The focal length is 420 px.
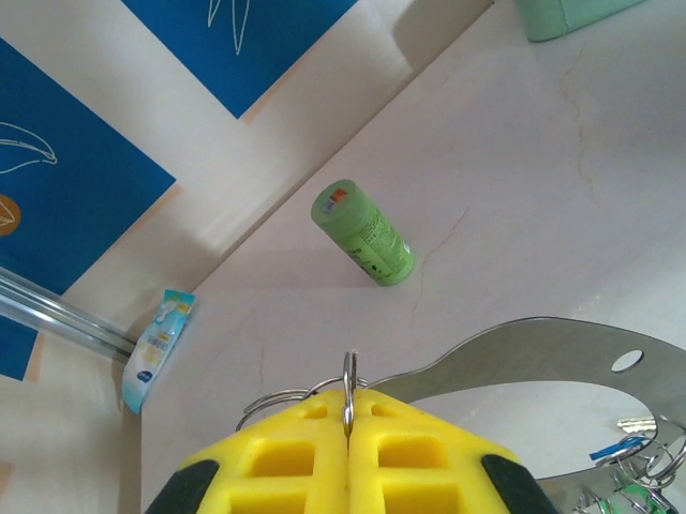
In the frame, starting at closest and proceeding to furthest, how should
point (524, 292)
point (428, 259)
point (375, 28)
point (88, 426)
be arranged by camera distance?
point (524, 292)
point (428, 259)
point (88, 426)
point (375, 28)

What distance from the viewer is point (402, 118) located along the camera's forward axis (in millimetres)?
584

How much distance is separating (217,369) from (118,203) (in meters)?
0.282

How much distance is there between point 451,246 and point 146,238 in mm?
463

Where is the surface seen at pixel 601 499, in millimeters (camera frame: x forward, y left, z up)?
(159, -98, -93)

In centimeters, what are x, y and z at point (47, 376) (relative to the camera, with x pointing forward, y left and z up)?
(54.5, 38.7, -15.7)

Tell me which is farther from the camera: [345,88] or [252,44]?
[345,88]

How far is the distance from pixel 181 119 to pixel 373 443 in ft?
1.936

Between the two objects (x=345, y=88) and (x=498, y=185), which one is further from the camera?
(x=345, y=88)

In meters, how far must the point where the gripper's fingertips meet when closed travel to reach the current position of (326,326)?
0.347

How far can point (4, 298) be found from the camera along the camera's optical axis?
563mm

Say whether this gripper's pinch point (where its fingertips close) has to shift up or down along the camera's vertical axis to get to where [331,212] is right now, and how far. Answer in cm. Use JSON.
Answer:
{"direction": "up", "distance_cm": 7.2}

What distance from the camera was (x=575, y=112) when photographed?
0.402 m

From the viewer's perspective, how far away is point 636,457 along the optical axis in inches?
6.28

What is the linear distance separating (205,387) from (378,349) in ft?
0.796

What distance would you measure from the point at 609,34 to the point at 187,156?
1.748 feet

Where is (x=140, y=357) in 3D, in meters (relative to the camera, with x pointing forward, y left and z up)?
(0.602, 0.291, -0.145)

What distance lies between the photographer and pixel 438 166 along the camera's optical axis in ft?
1.569

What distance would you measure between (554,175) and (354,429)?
370mm

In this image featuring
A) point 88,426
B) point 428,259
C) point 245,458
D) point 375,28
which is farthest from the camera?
point 375,28

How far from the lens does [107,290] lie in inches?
25.54

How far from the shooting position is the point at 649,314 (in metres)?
0.269

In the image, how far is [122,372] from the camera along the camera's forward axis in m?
0.662

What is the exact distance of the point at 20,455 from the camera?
44.5cm

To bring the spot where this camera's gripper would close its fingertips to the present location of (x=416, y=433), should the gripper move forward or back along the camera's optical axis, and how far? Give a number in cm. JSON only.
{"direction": "back", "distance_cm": 2.2}

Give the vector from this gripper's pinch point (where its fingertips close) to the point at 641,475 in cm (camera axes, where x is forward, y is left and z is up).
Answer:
(6.2, -11.0, -4.7)
